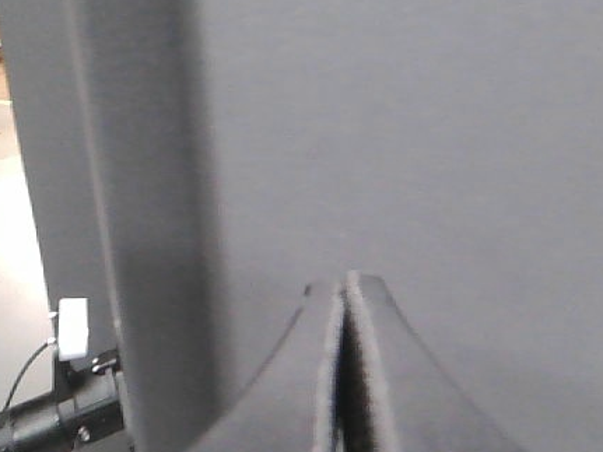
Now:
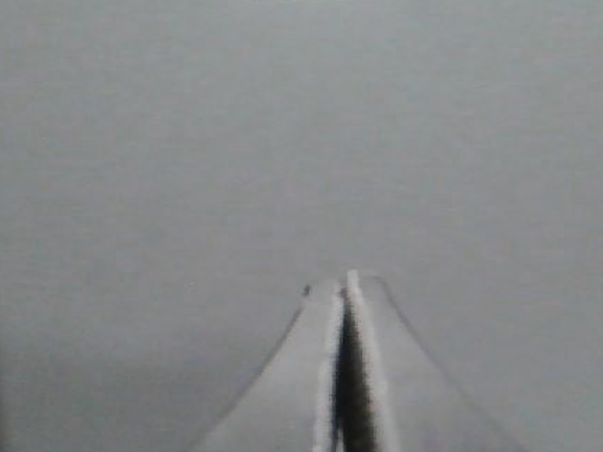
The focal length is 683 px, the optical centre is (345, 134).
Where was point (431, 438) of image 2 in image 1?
on the gripper
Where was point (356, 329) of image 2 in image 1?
on the gripper
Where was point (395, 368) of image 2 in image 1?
on the gripper
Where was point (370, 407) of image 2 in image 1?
on the gripper
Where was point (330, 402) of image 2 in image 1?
on the gripper
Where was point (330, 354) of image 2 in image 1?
on the gripper
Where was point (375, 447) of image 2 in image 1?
on the gripper
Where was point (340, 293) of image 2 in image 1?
on the gripper
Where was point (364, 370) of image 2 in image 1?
on the gripper
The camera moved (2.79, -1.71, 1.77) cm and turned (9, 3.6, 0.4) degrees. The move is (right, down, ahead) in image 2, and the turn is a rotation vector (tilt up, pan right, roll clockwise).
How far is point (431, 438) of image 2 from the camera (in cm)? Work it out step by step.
Match in image 1: it moves with the camera, so can't triangulate
Estimated depth ≈ 7.0 cm
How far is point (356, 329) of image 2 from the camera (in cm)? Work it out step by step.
Match in image 1: it moves with the camera, so can't triangulate
Estimated depth ≈ 9.6 cm
